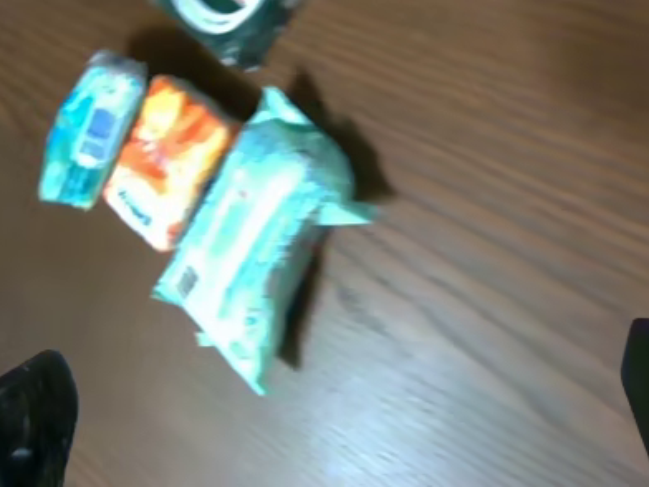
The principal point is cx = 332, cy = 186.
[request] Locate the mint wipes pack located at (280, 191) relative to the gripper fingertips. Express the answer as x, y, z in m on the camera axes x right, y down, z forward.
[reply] (-0.022, -0.033, 0.136)
